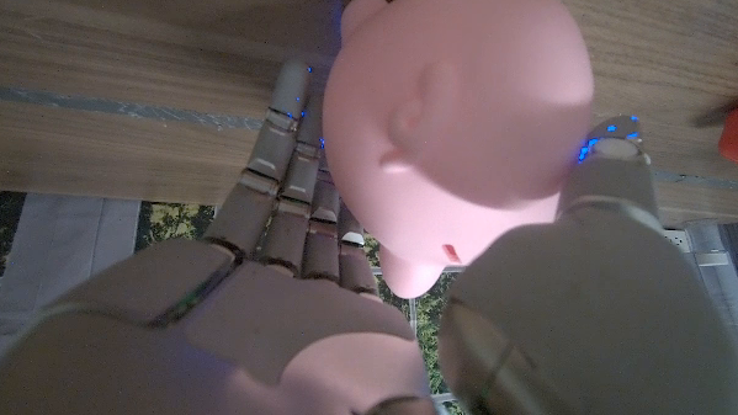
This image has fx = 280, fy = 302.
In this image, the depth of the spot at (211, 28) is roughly 121 mm.
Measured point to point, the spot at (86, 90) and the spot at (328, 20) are 143 mm apart.
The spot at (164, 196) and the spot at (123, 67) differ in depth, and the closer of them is the spot at (123, 67).
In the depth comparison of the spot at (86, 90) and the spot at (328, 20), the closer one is the spot at (328, 20).
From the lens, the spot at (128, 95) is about 156 mm away.
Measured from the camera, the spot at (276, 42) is 127 mm away.
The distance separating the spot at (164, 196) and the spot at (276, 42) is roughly 230 mm.
